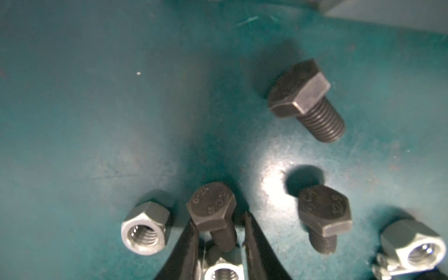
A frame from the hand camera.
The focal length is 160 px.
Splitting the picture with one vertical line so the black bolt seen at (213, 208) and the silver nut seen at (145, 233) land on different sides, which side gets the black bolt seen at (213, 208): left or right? right
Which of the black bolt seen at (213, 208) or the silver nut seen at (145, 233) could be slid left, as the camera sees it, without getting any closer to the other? the silver nut
